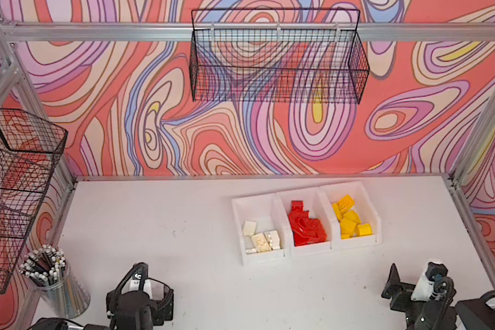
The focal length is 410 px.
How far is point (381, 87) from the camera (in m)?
1.058
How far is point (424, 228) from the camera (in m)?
1.136
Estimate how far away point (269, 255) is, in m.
1.016
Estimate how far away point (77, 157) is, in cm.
122.6
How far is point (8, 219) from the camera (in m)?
0.730
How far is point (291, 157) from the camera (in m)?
1.247
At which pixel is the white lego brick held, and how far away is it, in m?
(261, 243), 1.064 m
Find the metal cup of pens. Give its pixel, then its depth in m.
(46, 268), 0.854 m
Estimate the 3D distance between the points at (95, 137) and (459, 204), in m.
1.095
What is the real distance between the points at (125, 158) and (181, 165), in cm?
17.0
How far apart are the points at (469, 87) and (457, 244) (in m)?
0.416
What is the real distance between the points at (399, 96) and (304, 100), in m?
0.253
